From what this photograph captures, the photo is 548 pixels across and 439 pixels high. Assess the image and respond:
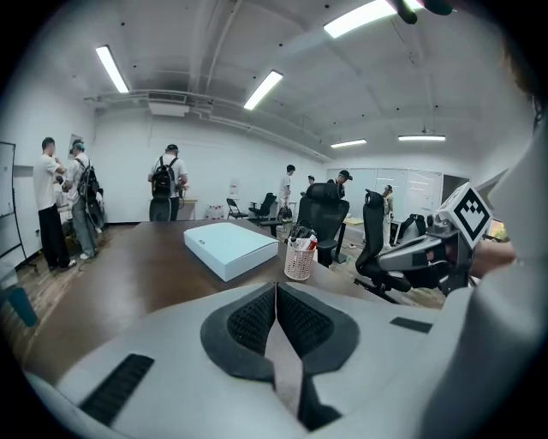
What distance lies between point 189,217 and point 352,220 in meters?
3.70

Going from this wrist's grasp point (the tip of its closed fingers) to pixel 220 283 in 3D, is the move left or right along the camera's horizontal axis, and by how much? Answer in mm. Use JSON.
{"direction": "left", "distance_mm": 152}

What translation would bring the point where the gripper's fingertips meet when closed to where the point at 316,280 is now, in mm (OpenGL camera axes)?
(119, -135, -252)

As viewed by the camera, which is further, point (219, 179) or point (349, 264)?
point (219, 179)

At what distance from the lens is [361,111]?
272.4cm

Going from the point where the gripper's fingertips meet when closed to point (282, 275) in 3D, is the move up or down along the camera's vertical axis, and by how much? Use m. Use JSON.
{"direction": "down", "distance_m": 0.122}

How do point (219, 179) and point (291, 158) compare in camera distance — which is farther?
point (291, 158)

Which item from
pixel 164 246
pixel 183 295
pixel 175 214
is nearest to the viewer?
pixel 183 295

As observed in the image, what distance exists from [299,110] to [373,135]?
9.672 feet

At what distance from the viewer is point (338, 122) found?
3619 millimetres

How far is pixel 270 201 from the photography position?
3.94m

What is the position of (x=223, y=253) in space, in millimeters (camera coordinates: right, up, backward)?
(-146, -100, -353)

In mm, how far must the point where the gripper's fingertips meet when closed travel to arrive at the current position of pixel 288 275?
294

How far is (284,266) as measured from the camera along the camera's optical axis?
1.422 ft

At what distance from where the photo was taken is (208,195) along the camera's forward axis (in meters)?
3.32

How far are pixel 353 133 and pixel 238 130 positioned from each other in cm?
413.5

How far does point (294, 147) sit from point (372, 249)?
4.61 metres

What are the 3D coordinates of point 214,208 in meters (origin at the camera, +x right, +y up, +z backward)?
(-1.612, 0.273, -3.286)

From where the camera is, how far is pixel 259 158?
3.93m

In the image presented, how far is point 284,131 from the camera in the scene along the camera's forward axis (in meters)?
4.05

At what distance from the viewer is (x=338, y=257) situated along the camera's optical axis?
2.14 m

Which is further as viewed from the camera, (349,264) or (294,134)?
(294,134)

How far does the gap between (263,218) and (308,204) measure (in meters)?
3.09

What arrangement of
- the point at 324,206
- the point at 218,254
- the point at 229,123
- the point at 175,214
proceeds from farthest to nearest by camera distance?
the point at 229,123
the point at 175,214
the point at 324,206
the point at 218,254

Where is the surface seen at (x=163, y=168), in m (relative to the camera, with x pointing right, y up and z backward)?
(-1.498, 0.685, -1.373)

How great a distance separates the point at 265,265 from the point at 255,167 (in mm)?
3962

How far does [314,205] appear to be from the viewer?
123.1cm
